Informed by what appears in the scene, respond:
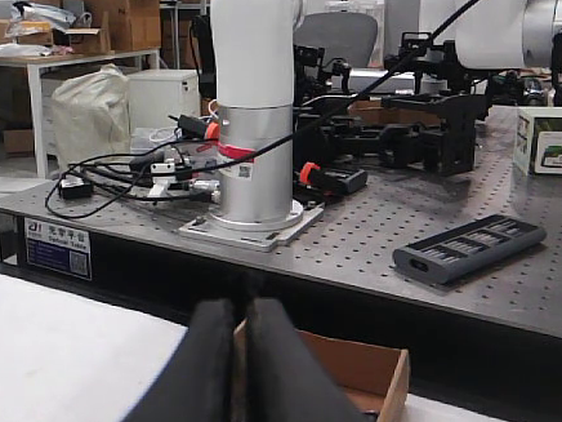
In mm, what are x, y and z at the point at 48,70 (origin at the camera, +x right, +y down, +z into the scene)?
(-1473, -889, 3892)

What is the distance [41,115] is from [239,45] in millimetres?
3177

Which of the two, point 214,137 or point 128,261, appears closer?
point 128,261

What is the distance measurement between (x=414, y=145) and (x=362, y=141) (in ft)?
0.310

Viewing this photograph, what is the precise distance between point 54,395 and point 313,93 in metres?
0.857

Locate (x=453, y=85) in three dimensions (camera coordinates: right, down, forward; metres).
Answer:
(0.364, -0.266, 1.364)

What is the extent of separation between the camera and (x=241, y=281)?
699 millimetres

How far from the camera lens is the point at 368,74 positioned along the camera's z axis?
4.731 ft

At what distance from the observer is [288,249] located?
2.370 ft

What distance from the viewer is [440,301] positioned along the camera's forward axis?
2.010 ft

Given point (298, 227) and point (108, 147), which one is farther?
point (108, 147)

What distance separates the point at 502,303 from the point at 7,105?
14.534ft

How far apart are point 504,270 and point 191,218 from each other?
378mm

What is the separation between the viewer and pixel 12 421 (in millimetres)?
536

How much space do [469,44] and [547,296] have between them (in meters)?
0.281

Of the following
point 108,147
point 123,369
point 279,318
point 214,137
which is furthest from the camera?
point 108,147

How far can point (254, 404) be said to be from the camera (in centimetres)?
10.3

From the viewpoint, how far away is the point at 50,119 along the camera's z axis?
3.763 m

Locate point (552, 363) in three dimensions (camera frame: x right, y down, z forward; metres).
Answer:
(0.231, 0.129, 0.574)

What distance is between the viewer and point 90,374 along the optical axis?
1.973 ft

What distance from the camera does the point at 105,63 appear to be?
4126 mm

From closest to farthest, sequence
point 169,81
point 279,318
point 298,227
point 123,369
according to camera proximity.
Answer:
1. point 279,318
2. point 123,369
3. point 298,227
4. point 169,81

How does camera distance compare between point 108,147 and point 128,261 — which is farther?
point 108,147
